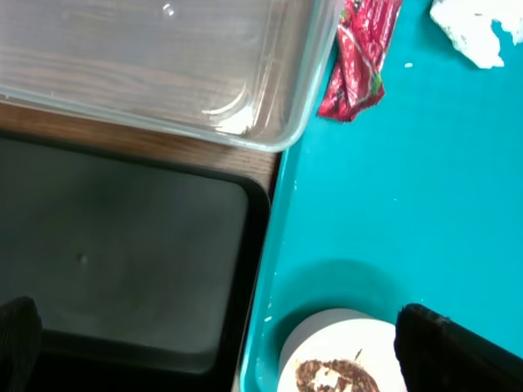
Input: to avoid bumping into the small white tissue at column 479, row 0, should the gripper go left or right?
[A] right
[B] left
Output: [B] left
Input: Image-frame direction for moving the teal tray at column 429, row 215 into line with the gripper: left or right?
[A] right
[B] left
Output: [B] left
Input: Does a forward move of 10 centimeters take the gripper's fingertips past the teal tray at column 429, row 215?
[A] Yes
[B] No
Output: [B] No
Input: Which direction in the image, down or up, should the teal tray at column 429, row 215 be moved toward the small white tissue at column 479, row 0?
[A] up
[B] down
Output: [A] up
